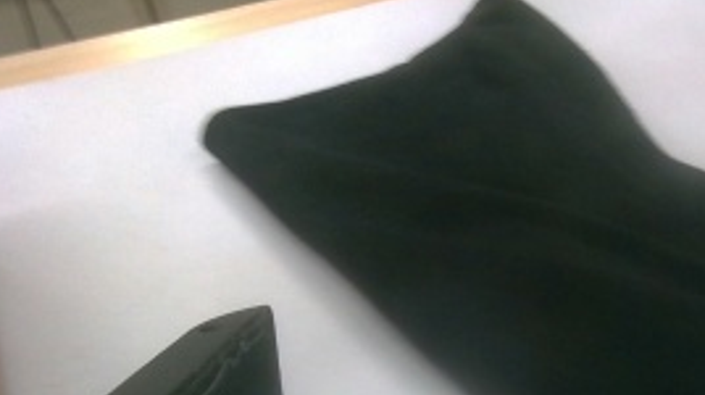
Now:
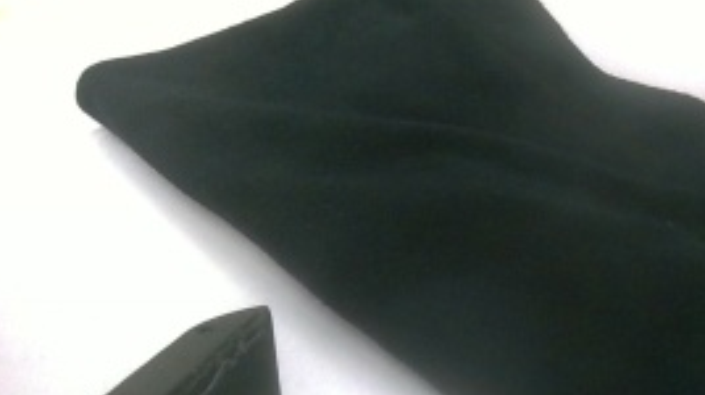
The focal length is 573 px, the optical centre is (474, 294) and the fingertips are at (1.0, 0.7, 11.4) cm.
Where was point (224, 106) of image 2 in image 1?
[326, 157]
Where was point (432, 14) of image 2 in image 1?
[520, 91]
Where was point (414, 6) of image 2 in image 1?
[504, 82]
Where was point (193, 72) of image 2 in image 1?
[304, 123]
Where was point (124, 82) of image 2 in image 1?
[245, 128]
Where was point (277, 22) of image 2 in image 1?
[380, 84]
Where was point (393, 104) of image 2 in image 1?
[478, 167]
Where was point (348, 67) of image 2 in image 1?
[441, 130]
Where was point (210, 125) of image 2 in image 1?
[312, 173]
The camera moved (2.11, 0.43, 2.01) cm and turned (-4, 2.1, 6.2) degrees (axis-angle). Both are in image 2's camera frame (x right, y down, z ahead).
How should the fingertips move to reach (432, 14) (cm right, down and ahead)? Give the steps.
Same point in image 1: (520, 91)
Lens distortion: small
Without the rotation = (520, 91) rotated by (4, -2.1, -6.2) degrees = (475, 42)
Shift in x = 475 - 432 = 43 px
Pixels from centre = 475 - 474 = 1 px
Depth = (focal length * move right - pixels from centre * move ahead) / shift = (573 * 2.11 - 1 * 2.01) / 43 = (1209.03 - 2.01) / 43 = 1207.02 / 43 = 28.1 cm
Right of the camera = (x - centre x) * depth / focal length = (432 - 474) * 28.1 / 573 = -2.1 cm
Down from the camera = (y - centre y) * depth / focal length = (14 - 294) * 28.1 / 573 = -13.7 cm
Offset = (right, down, depth) - fingertips = (-2.1, -13.7, 28.1) - (1.0, 0.7, 11.4) = (-3.1, -14.4, 16.7) cm
Between the fingers? no
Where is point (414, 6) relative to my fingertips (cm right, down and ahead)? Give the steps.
Same point in image 1: (504, 82)
Lens distortion: small
Without the rotation = (504, 82) rotated by (4, -2.1, -6.2) degrees = (458, 34)
Shift in x = 458 - 414 = 44 px
Pixels from centre = 458 - 474 = -16 px
Depth = (focal length * move right - pixels from centre * move ahead) / shift = (573 * 2.11 - (-16) * 2.01) / 44 = (1209.03 - (-32.16)) / 44 = 1241.19 / 44 = 28.2 cm
Right of the camera = (x - centre x) * depth / focal length = (414 - 474) * 28.2 / 573 = -3.0 cm
Down from the camera = (y - centre y) * depth / focal length = (6 - 294) * 28.2 / 573 = -14.2 cm
Offset = (right, down, depth) - fingertips = (-3.0, -14.2, 28.2) - (1.0, 0.7, 11.4) = (-4.0, -14.9, 16.8) cm
Between the fingers? no
